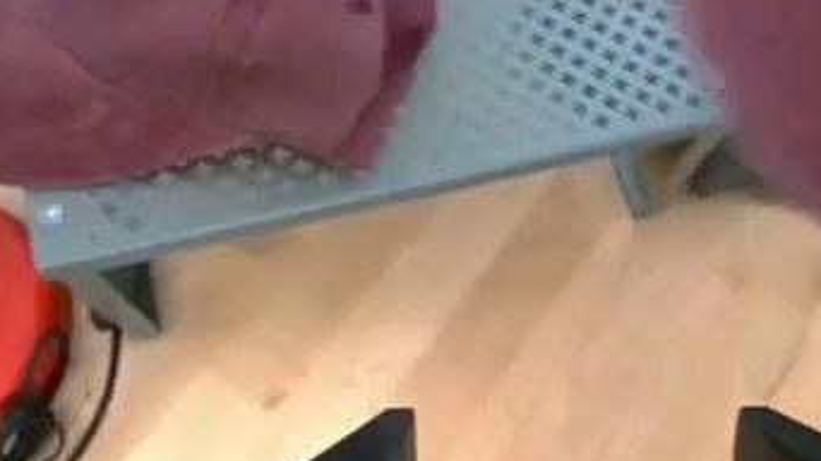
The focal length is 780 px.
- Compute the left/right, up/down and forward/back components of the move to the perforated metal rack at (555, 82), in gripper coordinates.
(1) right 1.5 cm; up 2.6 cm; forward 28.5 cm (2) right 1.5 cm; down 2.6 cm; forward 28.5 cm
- (1) right 1.5 cm; up 2.6 cm; forward 28.5 cm
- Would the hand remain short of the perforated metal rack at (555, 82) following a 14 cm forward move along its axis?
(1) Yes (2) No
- (1) Yes
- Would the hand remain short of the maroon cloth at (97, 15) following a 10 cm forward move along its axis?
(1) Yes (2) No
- (1) Yes
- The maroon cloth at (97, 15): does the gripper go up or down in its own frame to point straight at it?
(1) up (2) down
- (1) up
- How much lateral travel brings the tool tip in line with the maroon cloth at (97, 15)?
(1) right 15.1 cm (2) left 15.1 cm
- (2) left 15.1 cm
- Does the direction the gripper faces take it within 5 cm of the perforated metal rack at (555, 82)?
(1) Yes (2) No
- (1) Yes
